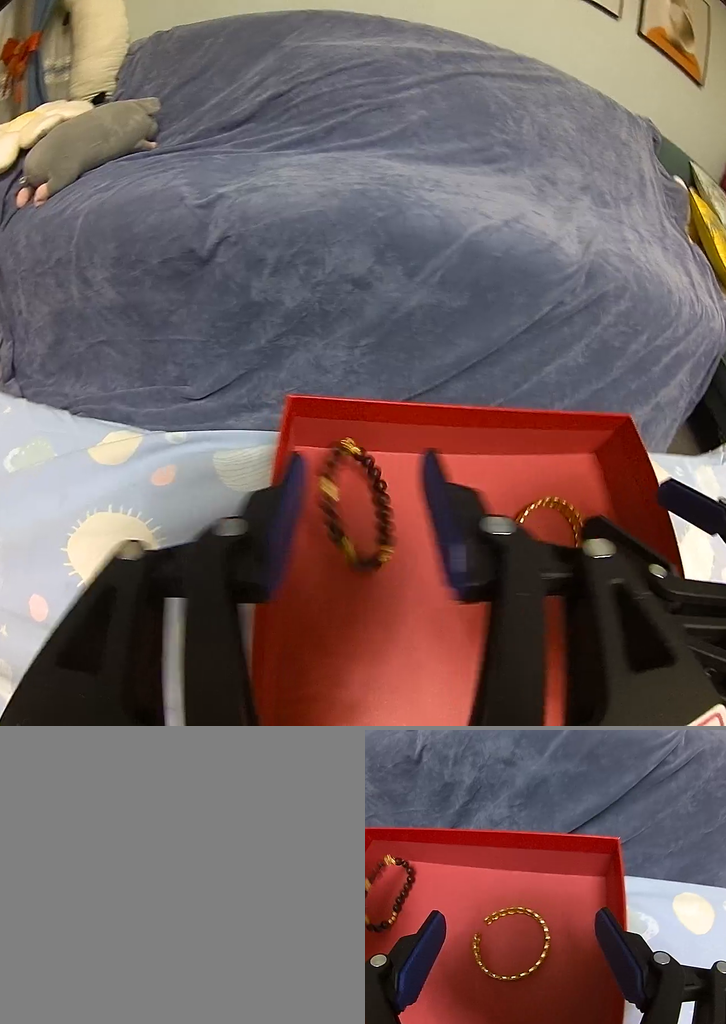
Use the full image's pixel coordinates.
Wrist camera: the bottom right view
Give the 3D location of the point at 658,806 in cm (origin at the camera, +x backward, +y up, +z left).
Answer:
(-53.0, 16.6, -28.9)

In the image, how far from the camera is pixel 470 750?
497mm

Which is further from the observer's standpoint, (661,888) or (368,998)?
(661,888)

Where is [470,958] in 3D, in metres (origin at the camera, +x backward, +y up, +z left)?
(-0.167, -0.064, 0.055)

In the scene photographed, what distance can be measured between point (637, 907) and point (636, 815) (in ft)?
1.430

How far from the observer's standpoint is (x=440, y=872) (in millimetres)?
208

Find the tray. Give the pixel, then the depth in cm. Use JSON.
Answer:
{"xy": [488, 840], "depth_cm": 17.8}

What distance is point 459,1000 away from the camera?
0.492ft

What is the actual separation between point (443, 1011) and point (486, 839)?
13.9 centimetres

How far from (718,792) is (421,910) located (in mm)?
682

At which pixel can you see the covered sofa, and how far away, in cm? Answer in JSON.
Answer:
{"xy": [557, 732], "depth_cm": 45.5}

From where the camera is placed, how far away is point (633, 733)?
43.3 cm

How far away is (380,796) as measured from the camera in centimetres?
61.7

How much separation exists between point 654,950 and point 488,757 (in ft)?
1.753

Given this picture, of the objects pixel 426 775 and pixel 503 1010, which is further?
pixel 426 775

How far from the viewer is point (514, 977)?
0.156 m

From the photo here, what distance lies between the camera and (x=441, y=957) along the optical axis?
167mm

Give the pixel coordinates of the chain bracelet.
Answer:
(513, 946)

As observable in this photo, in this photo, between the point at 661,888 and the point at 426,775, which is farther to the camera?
the point at 426,775

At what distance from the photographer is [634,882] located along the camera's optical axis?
0.696ft
